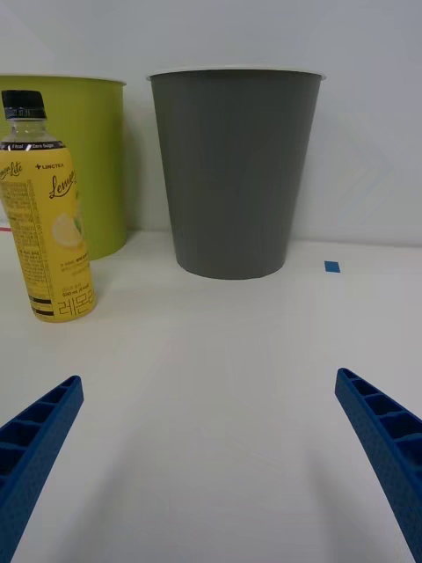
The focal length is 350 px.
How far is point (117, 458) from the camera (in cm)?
21.5
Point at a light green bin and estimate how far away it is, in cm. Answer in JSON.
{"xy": [90, 158], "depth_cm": 43.8}
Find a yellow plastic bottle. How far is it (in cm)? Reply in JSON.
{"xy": [47, 216], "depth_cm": 29.8}
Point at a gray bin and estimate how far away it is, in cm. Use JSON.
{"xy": [231, 167], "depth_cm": 37.6}
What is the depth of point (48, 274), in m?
0.32
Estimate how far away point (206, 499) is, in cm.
19.2
